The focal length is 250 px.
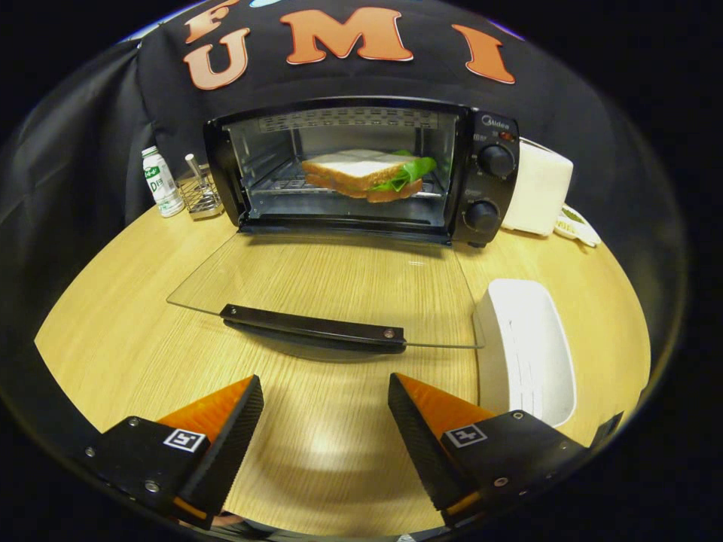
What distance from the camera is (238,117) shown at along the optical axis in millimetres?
179

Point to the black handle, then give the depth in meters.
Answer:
[314, 329], 0.162 meters

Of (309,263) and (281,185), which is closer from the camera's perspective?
(309,263)

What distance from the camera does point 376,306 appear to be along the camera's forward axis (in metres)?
0.234

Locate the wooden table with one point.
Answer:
(133, 331)

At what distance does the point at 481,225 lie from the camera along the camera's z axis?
24.4cm

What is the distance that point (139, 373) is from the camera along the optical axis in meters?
0.157

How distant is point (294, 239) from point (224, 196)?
4.38 inches

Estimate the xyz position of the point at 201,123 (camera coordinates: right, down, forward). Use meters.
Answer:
(-0.511, -0.602, 0.559)

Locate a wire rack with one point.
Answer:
(201, 197)

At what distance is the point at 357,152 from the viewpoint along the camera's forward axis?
0.881 ft

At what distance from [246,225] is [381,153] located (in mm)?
195

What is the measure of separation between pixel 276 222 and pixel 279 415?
0.780 ft

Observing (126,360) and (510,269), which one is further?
(510,269)

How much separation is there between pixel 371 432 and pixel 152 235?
49.1 cm

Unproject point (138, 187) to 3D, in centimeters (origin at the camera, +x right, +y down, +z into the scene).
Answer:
(-78.7, -37.3, 57.2)

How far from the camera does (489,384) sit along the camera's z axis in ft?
0.500

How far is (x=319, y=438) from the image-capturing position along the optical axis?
0.461 ft

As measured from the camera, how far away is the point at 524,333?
15.3cm

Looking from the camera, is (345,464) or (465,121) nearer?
(345,464)
